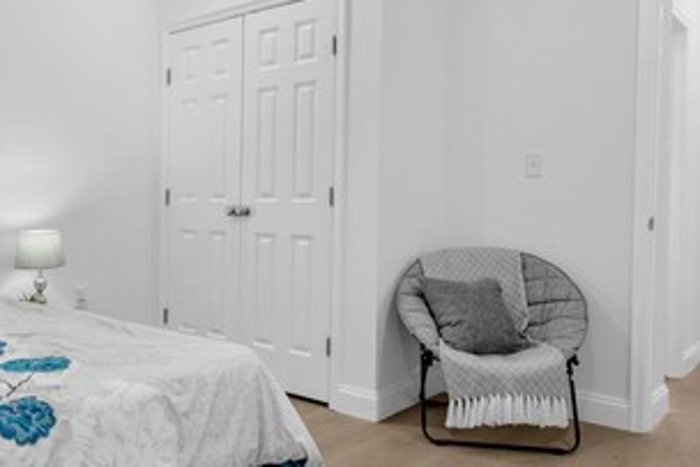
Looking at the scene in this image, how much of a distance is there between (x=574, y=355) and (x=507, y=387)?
42 centimetres

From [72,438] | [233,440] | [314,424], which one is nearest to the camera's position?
[72,438]

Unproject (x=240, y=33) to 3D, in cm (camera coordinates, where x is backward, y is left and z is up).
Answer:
(-392, 65, 116)

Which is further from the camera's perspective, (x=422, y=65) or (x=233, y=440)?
(x=422, y=65)

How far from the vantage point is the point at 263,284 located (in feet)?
12.7

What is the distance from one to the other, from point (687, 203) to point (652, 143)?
1570mm

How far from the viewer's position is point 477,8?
12.8ft

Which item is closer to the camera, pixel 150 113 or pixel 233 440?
pixel 233 440

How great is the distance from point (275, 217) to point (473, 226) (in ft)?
3.57

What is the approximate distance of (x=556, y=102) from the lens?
12.1ft

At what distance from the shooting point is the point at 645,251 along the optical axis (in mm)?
3499

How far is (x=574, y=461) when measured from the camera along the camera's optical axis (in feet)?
10.1

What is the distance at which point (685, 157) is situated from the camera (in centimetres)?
473

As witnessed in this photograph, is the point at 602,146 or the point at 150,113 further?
the point at 150,113

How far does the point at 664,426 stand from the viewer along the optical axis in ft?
12.0

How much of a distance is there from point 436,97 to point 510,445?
71.8 inches

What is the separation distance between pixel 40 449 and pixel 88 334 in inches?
28.3

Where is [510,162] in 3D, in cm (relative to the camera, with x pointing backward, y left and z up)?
(-384, -82, 38)

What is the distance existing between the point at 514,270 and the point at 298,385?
128 centimetres

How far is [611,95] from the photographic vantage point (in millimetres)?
3541

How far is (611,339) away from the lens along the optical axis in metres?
3.58

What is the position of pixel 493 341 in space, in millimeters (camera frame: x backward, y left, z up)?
(-3317, -631, -495)

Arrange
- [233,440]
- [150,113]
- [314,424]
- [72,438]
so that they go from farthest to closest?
[150,113] > [314,424] > [233,440] > [72,438]
